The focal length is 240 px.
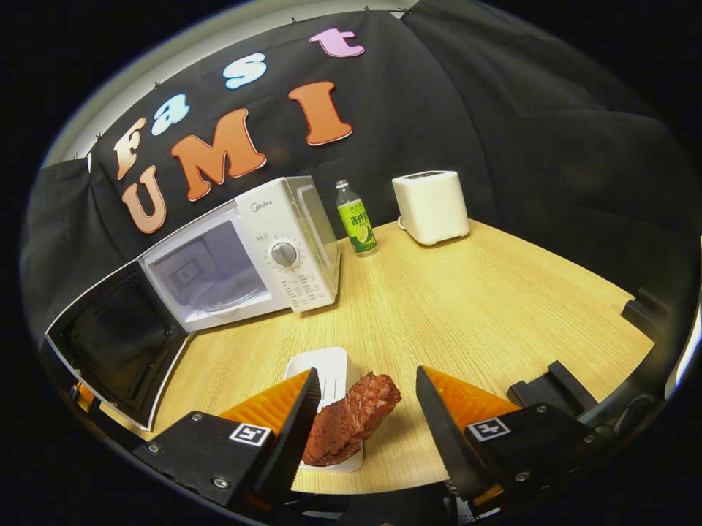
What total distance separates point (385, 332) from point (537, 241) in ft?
2.38

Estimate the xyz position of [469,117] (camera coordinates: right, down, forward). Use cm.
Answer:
(42.8, -61.6, 61.5)

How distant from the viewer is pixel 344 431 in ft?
0.39

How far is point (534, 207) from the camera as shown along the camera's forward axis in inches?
23.15

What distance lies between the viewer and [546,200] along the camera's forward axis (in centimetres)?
53.3

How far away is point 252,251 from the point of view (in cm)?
38.4

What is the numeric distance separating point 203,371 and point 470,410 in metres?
0.47

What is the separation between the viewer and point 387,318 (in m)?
0.33

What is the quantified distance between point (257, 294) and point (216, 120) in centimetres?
75.2

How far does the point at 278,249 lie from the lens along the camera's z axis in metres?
0.35

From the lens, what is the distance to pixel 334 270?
1.555 feet

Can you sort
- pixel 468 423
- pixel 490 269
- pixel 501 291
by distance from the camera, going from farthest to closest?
pixel 490 269 → pixel 501 291 → pixel 468 423

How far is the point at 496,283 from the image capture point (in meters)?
0.30

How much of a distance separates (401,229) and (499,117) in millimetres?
593

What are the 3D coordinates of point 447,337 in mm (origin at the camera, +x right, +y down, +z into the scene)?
(116, 102, 251)

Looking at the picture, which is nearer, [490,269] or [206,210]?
[490,269]

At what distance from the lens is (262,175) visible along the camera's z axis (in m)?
0.72

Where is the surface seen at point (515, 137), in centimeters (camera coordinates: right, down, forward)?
(53.1, -47.9, 51.3)

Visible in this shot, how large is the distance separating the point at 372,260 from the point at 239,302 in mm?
333

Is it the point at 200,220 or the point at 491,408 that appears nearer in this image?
the point at 491,408

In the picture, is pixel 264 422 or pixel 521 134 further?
pixel 521 134

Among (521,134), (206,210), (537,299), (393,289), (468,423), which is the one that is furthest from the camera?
(206,210)

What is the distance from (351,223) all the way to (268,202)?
0.885ft
